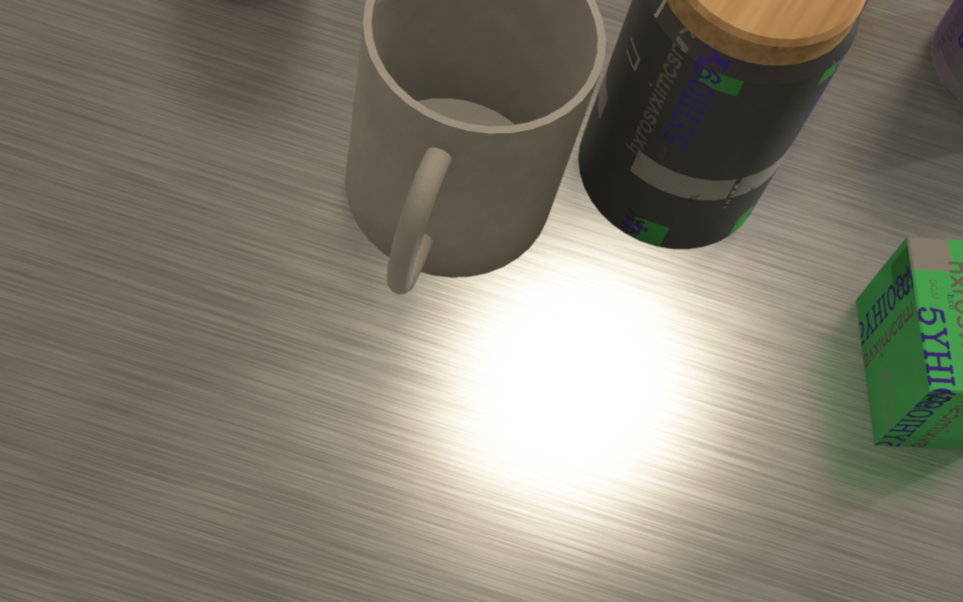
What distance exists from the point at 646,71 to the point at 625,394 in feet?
0.445

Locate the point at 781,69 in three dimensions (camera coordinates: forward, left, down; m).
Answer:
(0.542, -0.106, -0.082)

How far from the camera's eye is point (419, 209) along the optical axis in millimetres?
544

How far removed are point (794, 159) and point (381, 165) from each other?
0.207 m

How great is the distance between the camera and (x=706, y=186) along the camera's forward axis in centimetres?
60.6

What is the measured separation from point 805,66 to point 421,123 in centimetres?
13.8

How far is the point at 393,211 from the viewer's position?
0.606 meters

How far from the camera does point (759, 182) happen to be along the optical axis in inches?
24.33

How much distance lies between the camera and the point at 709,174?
0.598 metres

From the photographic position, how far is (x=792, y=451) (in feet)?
2.050

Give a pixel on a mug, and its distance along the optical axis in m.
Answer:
(467, 162), 0.557 m

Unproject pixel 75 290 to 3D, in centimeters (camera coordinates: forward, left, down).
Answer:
(61.2, 16.2, -0.4)

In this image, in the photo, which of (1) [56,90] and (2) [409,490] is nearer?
(2) [409,490]

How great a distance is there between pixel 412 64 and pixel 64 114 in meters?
0.149

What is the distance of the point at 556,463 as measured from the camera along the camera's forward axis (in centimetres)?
60.8

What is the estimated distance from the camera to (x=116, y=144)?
644mm

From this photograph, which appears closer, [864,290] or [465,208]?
[465,208]

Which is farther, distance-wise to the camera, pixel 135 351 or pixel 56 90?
pixel 56 90
